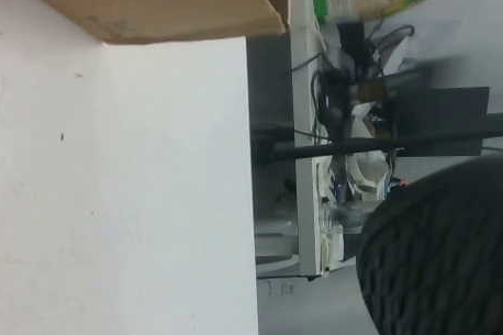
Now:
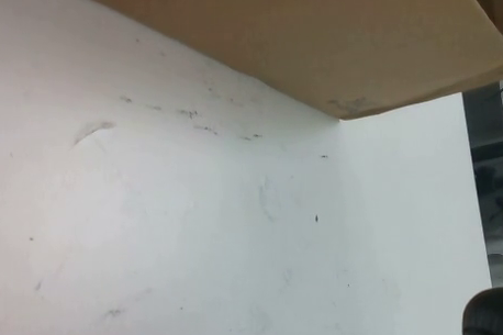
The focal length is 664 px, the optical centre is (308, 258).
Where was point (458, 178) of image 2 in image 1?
[231, 137]
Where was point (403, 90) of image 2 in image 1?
[168, 23]
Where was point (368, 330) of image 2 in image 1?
[110, 261]
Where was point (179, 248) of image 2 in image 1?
out of view
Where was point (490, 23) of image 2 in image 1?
out of view
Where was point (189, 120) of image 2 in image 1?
out of view
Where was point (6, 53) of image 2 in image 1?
out of view
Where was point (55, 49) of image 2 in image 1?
out of view
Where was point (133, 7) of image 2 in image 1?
out of view
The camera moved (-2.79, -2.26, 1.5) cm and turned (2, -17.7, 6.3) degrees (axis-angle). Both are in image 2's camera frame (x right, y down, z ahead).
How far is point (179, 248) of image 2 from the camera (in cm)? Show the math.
Same point in image 1: out of view, so can't triangulate
Depth ≈ 28.3 cm
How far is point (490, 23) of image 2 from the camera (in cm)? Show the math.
Same point in image 1: out of view, so can't triangulate
Depth ≈ 31.1 cm
